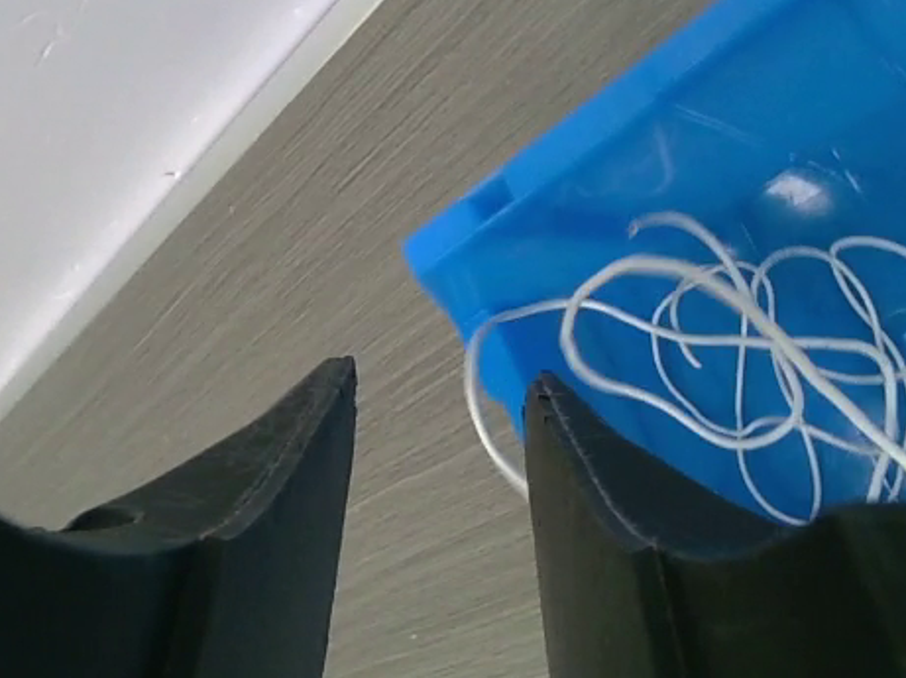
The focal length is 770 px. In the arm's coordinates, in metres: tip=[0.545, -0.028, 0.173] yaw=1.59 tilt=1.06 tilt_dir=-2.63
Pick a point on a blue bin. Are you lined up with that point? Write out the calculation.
Blue bin: pixel (883, 83)
Spot straight below the gripper: (717, 347)
Error right in the image ~ 0.055 m
Error up in the image ~ 0.075 m
Image right, in the arm's axes = (cos(yaw), sin(yaw)) = (cos(1.59), sin(1.59)) = (-0.019, 1.000)
Image up, in the arm's axes = (-sin(yaw), cos(yaw)) = (-1.000, -0.019)
Move = error right * image right + error up * image up = 0.055 * (-0.019, 1.000) + 0.075 * (-1.000, -0.019) = (-0.076, 0.054) m
Target = tip + move = (0.545, -0.028) + (-0.076, 0.054) = (0.469, 0.026) m
Length of the move = sqrt((-0.076)**2 + 0.054**2) = 0.093 m
Lined up (within 0.02 m)? 0.093 >= 0.02, so no
